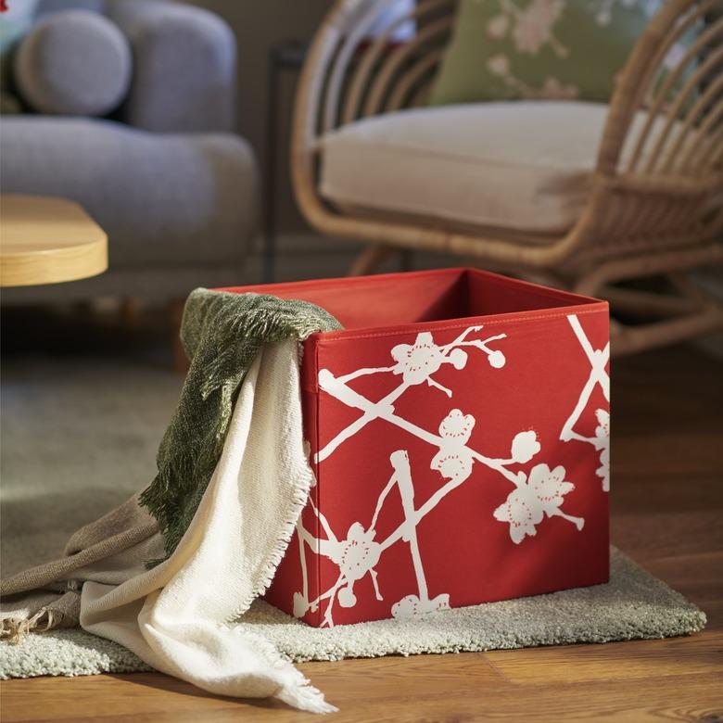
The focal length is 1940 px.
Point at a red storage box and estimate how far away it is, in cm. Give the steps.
Location: (448, 447)
Edge pixels: (373, 619), (520, 283)
Span in the image = √((520 − 373)² + (619 − 283)²) = 367 px
Physical span ≈ 43.3 cm
Distance = focal length × physical span ÷ span in the image = 1940 × 43.3 ÷ 367 = 228.9 cm
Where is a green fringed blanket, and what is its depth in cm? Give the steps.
Location: (216, 392)
Edge pixels: (153, 561), (260, 296)
Span in the image = √((260 − 153)² + (561 − 296)²) = 286 px
Physical span ≈ 33.5 cm
Distance = focal length × physical span ÷ span in the image = 1940 × 33.5 ÷ 286 = 227.2 cm
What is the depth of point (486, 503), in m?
2.299
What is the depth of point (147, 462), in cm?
290.6
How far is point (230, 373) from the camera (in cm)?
221.8
